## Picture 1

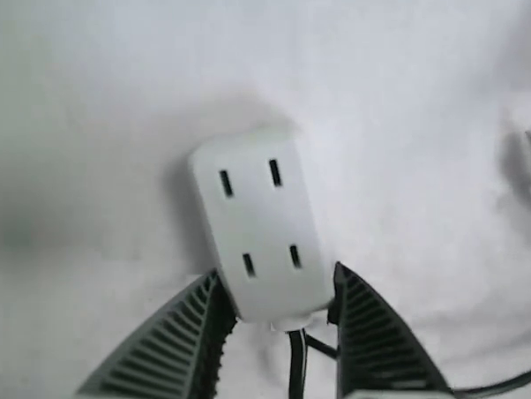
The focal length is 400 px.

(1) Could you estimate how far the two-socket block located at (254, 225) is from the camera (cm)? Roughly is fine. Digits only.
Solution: 10
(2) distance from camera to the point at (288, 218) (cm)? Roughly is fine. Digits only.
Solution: 10
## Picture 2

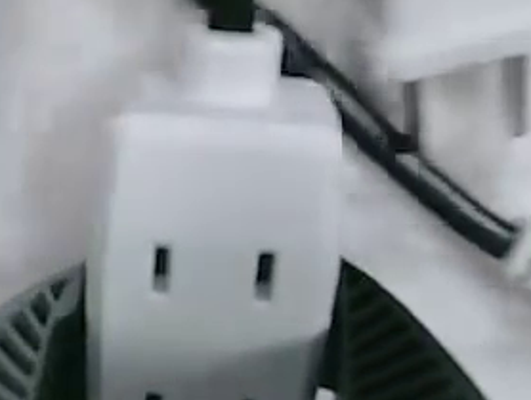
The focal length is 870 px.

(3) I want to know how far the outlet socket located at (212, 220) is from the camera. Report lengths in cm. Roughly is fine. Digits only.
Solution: 10
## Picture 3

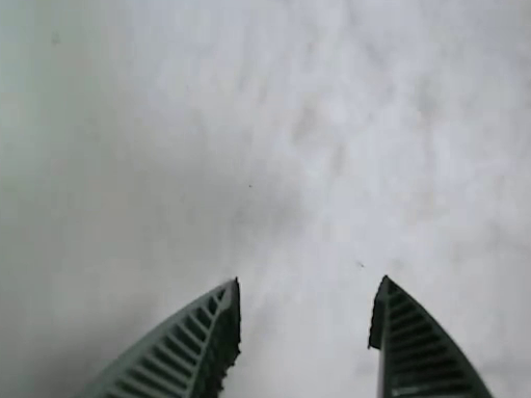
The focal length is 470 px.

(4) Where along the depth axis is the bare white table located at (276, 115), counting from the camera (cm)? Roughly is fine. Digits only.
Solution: 14
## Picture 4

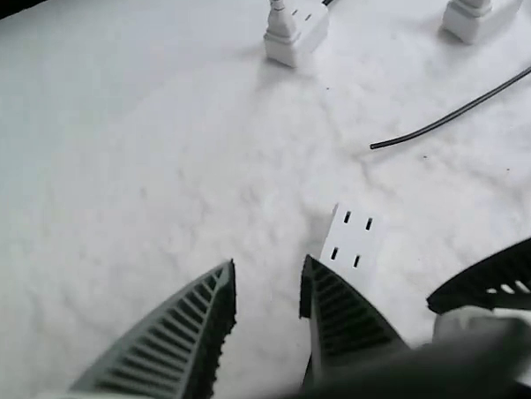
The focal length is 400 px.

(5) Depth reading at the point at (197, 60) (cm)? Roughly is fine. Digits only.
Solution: 25
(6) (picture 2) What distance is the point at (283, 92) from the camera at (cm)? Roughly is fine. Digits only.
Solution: 10
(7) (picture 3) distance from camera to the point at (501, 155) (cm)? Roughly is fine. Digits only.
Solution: 14
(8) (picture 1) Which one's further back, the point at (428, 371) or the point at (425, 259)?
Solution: point at (425, 259)
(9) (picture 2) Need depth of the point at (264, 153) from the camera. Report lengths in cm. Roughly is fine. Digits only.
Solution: 10
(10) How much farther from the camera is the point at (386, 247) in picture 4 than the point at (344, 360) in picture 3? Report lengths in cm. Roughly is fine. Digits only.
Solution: 5
